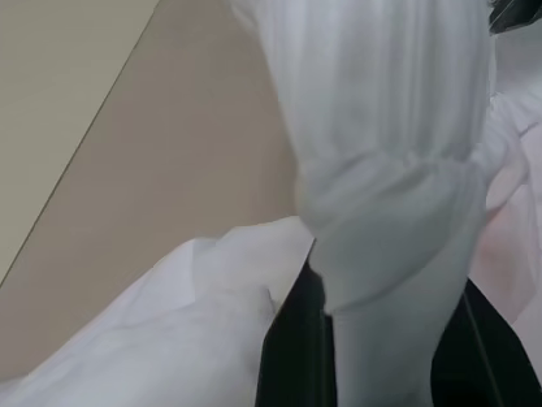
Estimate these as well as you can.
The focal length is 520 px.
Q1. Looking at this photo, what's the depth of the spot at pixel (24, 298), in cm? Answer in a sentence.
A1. From the viewpoint of this photo, the spot at pixel (24, 298) is 24.7cm away.

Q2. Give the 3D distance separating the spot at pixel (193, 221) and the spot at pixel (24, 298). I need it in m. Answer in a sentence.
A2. The direct distance between the spot at pixel (193, 221) and the spot at pixel (24, 298) works out to 0.086m.

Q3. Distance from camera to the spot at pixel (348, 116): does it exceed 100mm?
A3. No.

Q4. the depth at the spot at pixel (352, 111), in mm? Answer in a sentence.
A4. The distance between the lens and the spot at pixel (352, 111) is 64mm.

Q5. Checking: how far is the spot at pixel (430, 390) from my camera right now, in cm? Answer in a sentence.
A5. From where the picture was taken, the spot at pixel (430, 390) is about 6.6cm away.

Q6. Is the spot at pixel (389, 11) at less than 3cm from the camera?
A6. No.

